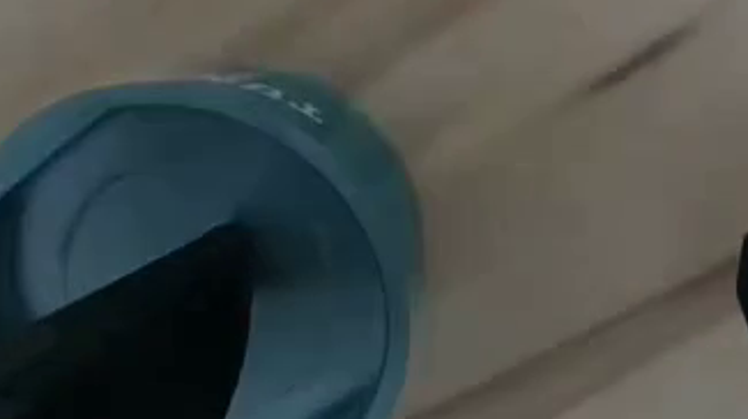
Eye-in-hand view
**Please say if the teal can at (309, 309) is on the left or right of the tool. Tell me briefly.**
For alignment with the teal can at (309, 309), the direction of travel is left.

